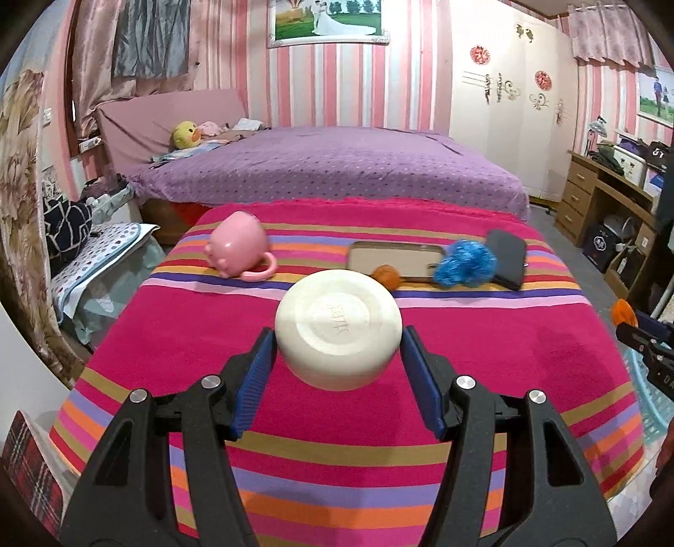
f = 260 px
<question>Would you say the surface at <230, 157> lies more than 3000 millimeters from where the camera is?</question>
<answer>no</answer>
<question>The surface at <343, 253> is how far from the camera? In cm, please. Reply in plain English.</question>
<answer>In camera coordinates, the surface at <343, 253> has a depth of 38.4 centimeters.</answer>
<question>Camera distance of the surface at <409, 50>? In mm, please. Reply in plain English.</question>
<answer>Looking through the camera, the surface at <409, 50> is about 1979 millimeters away.</answer>
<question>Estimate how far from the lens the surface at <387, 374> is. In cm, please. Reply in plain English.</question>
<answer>The surface at <387, 374> appears at a camera distance of 22.5 centimeters.</answer>
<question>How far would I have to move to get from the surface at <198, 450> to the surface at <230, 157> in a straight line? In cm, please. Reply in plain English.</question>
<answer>The surface at <198, 450> and the surface at <230, 157> are 136.9 centimeters apart.</answer>
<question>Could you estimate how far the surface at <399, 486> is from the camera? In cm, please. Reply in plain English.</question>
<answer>The distance from the camera to the surface at <399, 486> is 13.9 centimeters.</answer>
